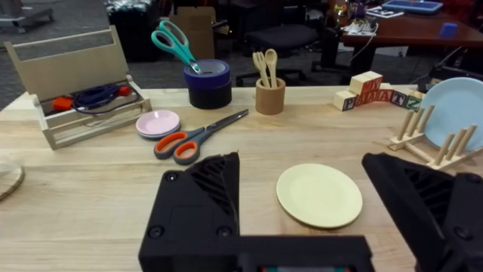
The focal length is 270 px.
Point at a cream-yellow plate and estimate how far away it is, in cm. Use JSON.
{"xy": [319, 194], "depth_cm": 38.0}
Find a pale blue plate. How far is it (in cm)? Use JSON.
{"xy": [455, 113], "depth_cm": 43.2}
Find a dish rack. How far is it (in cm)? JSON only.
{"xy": [433, 145], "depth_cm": 47.3}
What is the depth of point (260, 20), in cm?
224.7
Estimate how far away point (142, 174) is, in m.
0.423
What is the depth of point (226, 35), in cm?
346.2
